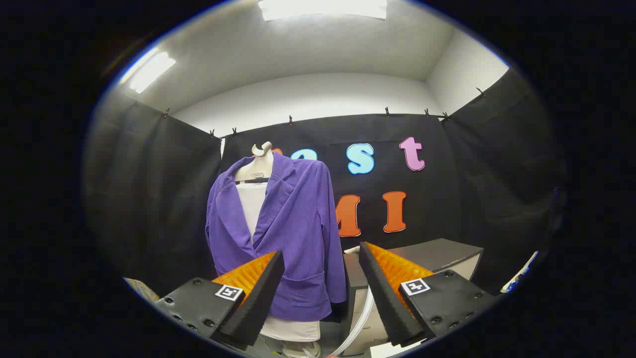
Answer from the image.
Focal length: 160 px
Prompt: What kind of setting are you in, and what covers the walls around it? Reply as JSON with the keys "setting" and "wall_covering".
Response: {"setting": "indoor booth", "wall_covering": "black fabric"}

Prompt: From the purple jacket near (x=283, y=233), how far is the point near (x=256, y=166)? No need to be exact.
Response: 10in.

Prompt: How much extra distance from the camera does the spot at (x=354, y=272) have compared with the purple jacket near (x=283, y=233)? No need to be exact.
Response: 3in.

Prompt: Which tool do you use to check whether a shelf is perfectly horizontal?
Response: A spirit level.

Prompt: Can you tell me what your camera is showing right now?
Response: I see a garment hung over a white top in front of a dark backdrop with big colourful letters, with my two gripper fingers in the foreground.

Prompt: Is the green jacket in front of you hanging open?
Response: It's open, but it's purple, not green.

